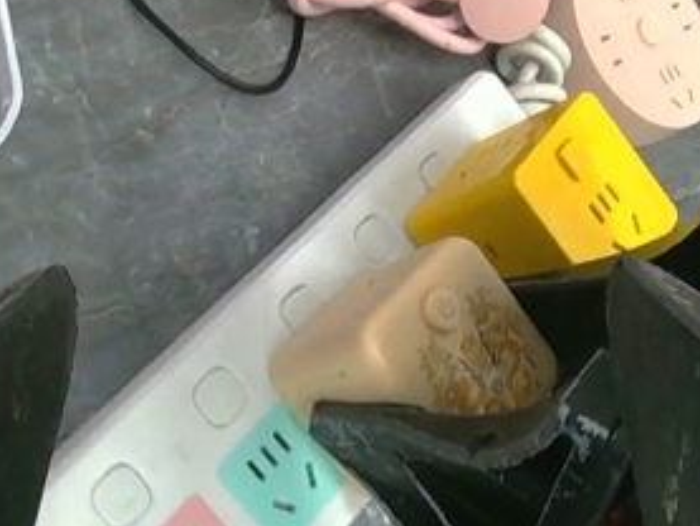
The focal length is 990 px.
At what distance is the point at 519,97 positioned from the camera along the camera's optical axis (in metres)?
0.424

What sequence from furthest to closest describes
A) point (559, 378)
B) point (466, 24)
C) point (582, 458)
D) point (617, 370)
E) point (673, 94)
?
point (673, 94)
point (466, 24)
point (559, 378)
point (582, 458)
point (617, 370)

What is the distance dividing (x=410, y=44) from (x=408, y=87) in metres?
0.021

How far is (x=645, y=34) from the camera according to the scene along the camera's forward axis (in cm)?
47.4

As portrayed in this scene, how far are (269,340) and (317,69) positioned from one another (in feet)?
0.407

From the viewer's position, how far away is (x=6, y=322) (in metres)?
0.122

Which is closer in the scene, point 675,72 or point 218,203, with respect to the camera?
point 218,203

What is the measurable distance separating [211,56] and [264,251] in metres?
0.077

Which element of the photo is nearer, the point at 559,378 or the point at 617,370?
the point at 617,370

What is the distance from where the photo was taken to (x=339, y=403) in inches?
11.67

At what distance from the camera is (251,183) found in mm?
366

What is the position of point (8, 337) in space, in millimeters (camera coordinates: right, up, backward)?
(-42, -9, -123)

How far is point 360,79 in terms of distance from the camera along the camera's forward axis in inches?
16.02

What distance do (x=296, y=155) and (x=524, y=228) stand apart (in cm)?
9.9

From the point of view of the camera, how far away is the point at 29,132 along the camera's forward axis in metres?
0.324

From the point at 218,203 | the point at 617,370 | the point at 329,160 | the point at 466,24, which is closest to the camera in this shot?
the point at 617,370

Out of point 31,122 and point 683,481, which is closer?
point 683,481

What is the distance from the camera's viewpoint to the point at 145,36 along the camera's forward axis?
356mm

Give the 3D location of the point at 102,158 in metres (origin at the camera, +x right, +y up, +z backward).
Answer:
(-0.085, 0.036, -0.337)

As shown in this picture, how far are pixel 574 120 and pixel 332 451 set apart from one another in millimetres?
139

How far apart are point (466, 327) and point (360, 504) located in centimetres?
7.0

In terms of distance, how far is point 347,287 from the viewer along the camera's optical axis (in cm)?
33.9

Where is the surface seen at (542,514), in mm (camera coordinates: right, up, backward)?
(42, -55, -223)
